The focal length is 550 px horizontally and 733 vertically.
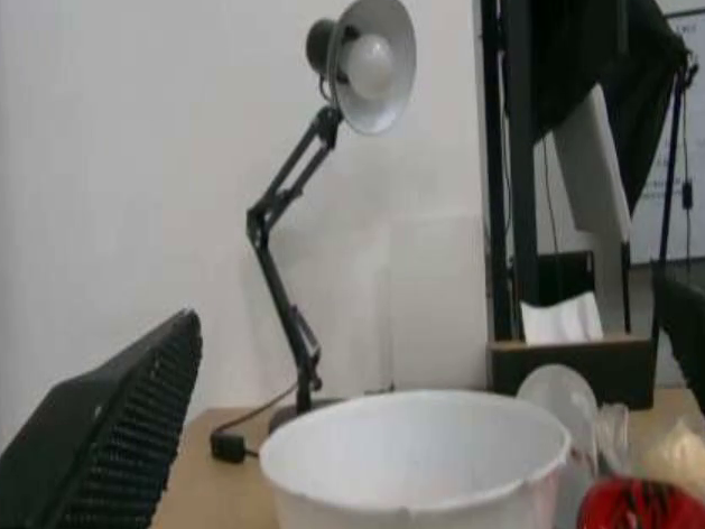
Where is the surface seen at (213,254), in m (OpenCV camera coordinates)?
(-0.238, -0.010, 0.960)

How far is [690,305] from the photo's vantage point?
102 millimetres

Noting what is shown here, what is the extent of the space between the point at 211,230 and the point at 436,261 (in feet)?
1.29

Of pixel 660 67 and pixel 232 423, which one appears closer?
pixel 232 423

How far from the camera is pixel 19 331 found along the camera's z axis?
40.04 inches

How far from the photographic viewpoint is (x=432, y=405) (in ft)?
1.66

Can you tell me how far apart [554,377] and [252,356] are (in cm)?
54.4

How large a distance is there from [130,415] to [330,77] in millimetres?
566

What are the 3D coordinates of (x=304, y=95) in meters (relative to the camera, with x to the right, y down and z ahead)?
(-0.080, -0.211, 0.929)

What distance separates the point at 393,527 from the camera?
29.8 centimetres

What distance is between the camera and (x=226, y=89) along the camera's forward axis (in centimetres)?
94.9

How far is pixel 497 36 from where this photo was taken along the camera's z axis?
1.47 m

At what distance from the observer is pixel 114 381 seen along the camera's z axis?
0.09 metres

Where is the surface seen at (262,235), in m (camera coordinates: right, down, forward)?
(-0.136, -0.031, 0.849)

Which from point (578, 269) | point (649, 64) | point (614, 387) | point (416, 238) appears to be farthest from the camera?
point (578, 269)

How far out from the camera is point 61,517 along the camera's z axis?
7.5 centimetres

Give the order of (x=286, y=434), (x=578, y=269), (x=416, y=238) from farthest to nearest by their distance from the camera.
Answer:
(x=578, y=269), (x=416, y=238), (x=286, y=434)

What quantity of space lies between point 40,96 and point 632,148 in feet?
4.29

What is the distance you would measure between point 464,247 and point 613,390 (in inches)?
10.23

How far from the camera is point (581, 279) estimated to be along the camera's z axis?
105.66 inches

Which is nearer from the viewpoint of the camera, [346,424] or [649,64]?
[346,424]

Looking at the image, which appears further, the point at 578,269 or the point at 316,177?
the point at 578,269

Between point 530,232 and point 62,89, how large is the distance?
0.86 meters
